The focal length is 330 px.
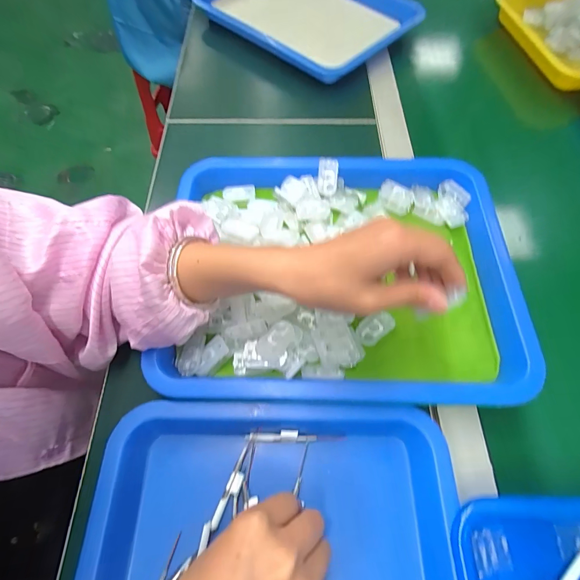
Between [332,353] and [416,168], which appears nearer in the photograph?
[332,353]

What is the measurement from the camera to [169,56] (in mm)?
1039

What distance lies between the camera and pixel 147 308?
0.785 feet

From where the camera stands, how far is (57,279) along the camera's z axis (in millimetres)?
256

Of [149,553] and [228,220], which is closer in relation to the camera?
[149,553]

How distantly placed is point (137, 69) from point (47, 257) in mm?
1144

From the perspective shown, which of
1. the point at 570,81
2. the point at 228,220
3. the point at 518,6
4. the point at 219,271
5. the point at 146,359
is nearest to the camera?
the point at 219,271

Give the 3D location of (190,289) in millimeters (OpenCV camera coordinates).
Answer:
(-77, 0, 257)

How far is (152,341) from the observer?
258mm

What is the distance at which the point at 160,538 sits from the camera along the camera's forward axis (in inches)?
9.92

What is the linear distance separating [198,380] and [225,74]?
1.768 feet

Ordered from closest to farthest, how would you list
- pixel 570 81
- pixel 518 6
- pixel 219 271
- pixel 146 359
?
pixel 219 271 < pixel 146 359 < pixel 570 81 < pixel 518 6

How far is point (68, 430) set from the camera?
0.951 feet

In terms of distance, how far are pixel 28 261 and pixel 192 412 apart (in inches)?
6.47

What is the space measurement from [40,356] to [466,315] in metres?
0.380

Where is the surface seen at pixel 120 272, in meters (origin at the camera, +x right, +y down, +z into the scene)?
(-0.129, -0.013, 0.251)

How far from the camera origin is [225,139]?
1.622 feet

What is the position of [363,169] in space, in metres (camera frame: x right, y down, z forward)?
(0.083, -0.136, 0.372)

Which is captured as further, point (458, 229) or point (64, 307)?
point (458, 229)

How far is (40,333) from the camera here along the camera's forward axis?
0.809ft

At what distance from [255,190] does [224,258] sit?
169 millimetres

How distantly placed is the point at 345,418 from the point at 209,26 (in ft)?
2.183

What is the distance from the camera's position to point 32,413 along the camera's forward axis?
0.815 ft
